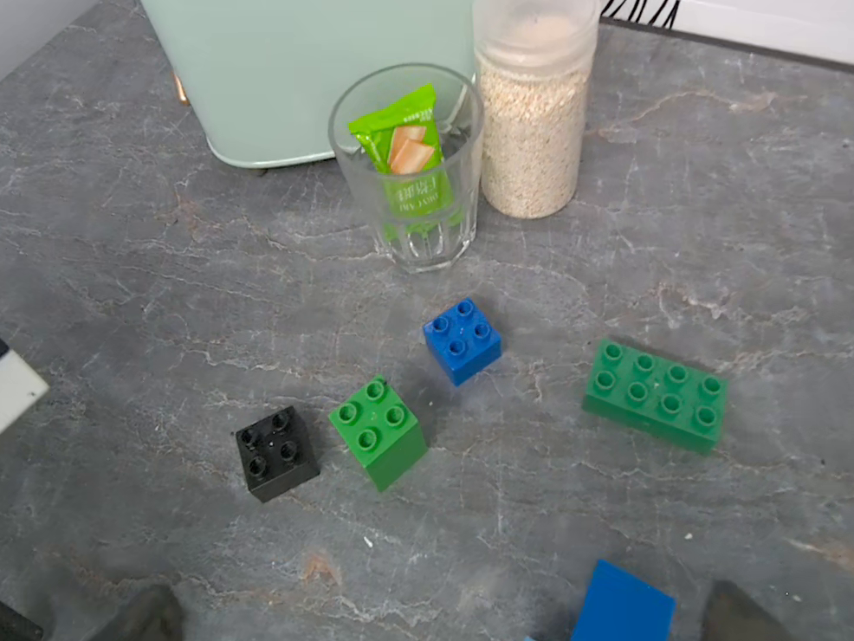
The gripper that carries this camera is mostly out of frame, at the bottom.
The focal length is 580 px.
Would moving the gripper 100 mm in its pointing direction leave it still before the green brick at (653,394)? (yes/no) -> Yes.
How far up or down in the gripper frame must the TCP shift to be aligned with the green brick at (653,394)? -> It's 89 mm down.
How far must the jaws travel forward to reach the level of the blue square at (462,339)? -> Something like 200 mm.
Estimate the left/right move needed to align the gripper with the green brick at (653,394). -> 102 mm right.
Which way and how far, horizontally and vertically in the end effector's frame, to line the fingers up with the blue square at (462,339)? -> Move 8 mm right and 77 mm down.
